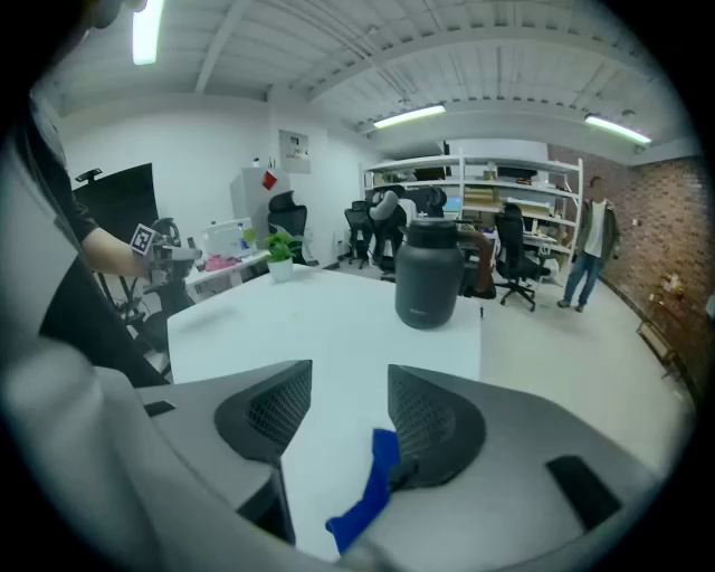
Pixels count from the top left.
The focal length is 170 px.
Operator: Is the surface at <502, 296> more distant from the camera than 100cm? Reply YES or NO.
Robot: YES
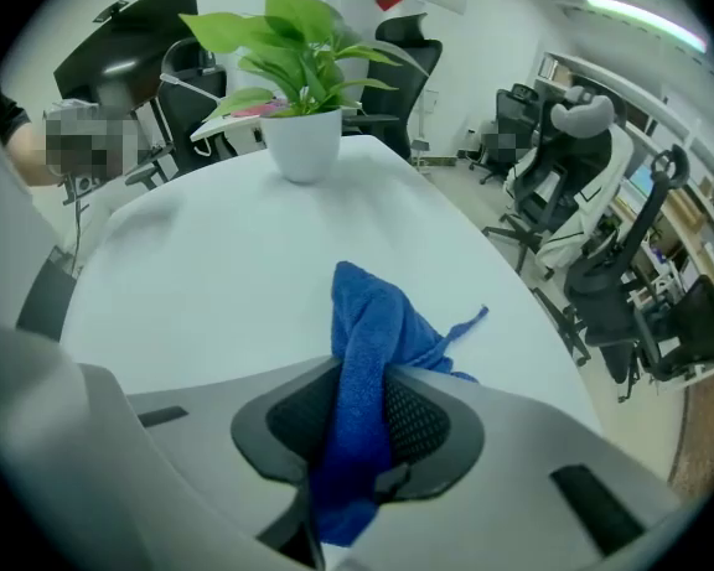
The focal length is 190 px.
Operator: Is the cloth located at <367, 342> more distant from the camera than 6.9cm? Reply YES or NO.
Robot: YES
